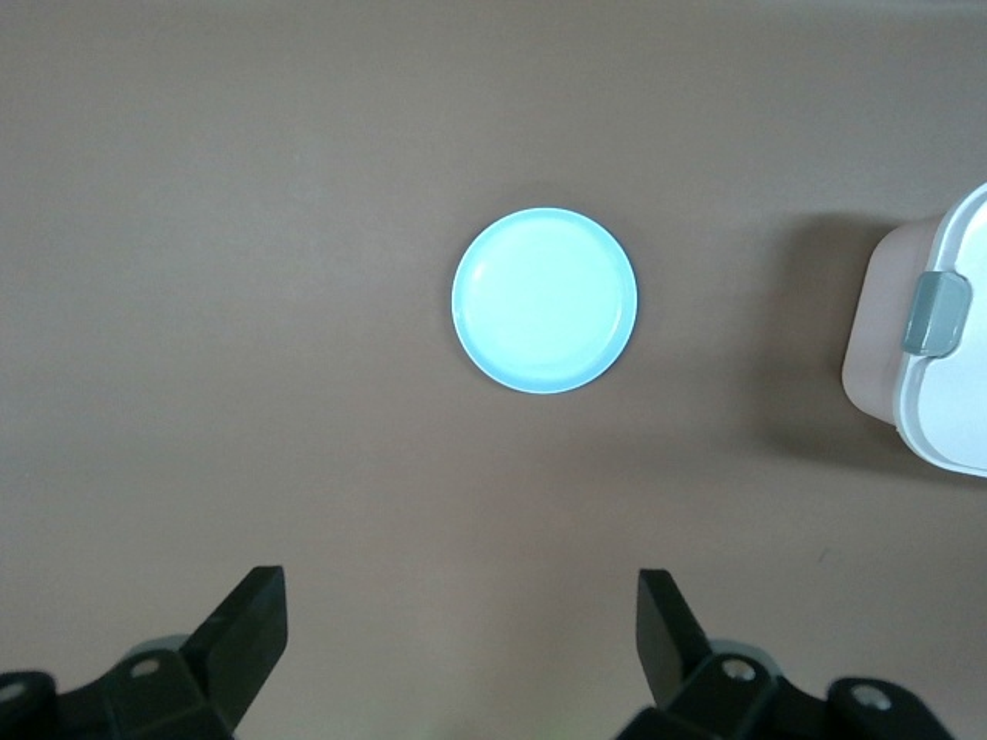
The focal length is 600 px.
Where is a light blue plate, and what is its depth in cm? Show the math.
Location: (543, 285)
Edge pixels: (452, 300), (636, 300)
Size in pixels = 636 - 452 = 184 px
True size: about 18.5 cm
Depth = focal length * true size / size in pixels = 600 * 18.5 / 184 = 60.3 cm
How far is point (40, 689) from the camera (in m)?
0.097
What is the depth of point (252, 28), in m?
0.588
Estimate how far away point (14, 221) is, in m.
0.620
